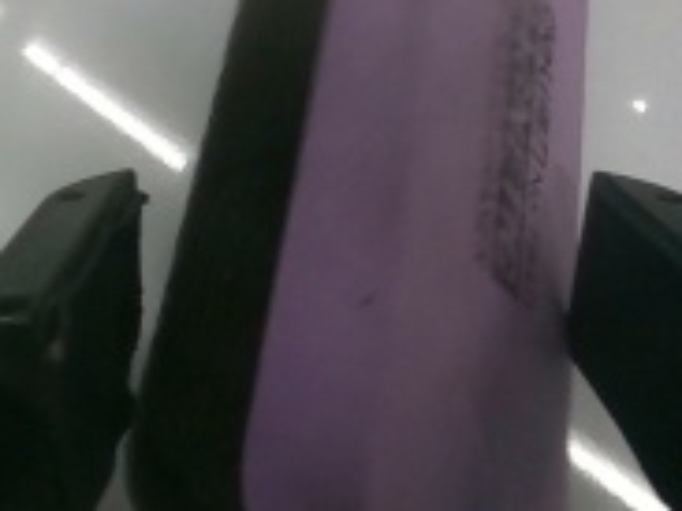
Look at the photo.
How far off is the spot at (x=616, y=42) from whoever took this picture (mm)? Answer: about 157 mm
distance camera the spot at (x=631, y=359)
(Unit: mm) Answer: about 90 mm
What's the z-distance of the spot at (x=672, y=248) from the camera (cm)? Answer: about 8.4 cm
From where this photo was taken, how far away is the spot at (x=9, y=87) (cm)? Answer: about 12.5 cm
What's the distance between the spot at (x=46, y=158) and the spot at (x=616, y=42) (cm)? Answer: about 10.8 cm
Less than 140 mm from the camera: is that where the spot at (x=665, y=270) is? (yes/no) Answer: yes
